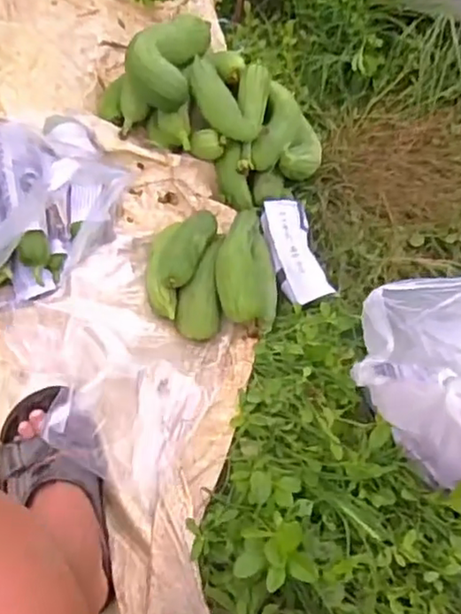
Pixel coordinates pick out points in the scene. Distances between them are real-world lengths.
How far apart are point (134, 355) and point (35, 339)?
0.14m

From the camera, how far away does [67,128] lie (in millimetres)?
986

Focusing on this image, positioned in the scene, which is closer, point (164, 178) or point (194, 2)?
point (164, 178)

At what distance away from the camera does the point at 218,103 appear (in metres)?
0.98

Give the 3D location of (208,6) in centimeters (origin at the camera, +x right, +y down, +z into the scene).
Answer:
(-3.9, -52.3, 115.0)

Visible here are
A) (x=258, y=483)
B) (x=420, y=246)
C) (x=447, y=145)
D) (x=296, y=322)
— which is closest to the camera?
(x=258, y=483)

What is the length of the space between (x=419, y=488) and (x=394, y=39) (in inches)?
30.59

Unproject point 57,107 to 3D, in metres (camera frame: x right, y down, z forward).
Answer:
(-0.289, -0.331, 1.075)

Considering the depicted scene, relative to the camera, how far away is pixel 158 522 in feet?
2.30

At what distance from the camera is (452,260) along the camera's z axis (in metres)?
0.96

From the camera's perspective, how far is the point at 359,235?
0.95 metres

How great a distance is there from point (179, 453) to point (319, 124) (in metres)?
0.67

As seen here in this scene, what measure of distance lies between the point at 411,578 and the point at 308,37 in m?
0.89

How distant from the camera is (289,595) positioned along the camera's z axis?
66.2 centimetres

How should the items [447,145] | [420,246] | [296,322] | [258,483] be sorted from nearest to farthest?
1. [258,483]
2. [296,322]
3. [420,246]
4. [447,145]

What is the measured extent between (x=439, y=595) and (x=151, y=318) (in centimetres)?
50.8

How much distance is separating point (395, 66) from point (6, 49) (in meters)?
0.67

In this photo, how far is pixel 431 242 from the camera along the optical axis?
0.97 metres

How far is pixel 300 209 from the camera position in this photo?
1.00 m

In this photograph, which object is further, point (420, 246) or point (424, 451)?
point (420, 246)

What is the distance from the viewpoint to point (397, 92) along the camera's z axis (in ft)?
3.83

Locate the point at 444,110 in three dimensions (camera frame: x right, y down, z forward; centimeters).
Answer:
(38.2, -34.8, 116.2)

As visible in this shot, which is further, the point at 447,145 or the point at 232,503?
the point at 447,145
